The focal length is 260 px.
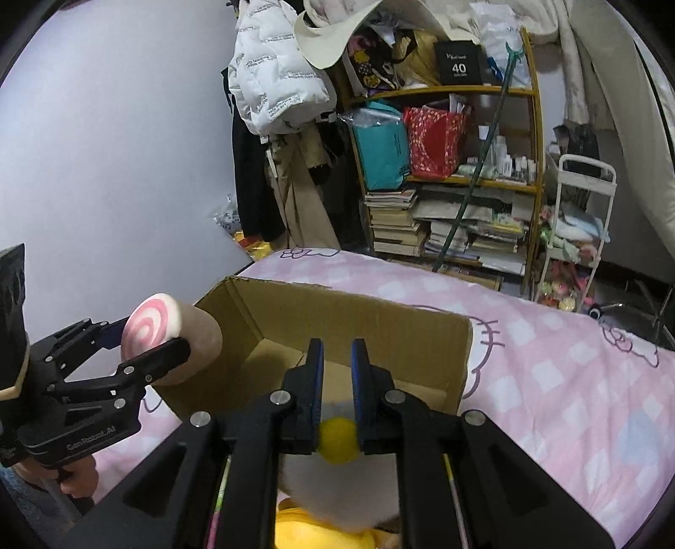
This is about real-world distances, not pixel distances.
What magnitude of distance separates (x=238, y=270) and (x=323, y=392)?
3.845ft

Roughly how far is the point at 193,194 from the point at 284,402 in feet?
3.972

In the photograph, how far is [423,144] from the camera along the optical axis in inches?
29.97

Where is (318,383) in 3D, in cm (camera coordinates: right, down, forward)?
(-0.6, 3.7, 8.9)

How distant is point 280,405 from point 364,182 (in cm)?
100.9

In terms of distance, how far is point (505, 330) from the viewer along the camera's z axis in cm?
26.7

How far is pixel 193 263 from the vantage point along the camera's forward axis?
1.103m

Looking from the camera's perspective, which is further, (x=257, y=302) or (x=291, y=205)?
(x=291, y=205)

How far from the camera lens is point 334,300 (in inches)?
8.40

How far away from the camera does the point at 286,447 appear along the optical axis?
6.3 centimetres

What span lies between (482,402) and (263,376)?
0.799ft

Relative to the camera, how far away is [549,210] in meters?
0.592

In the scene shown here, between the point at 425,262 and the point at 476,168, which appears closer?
the point at 476,168

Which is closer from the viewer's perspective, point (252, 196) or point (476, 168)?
point (476, 168)

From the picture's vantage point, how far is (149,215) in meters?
0.888

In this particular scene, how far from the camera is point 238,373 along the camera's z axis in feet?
0.963

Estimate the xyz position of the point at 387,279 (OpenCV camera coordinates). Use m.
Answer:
(0.081, -0.002, 0.412)
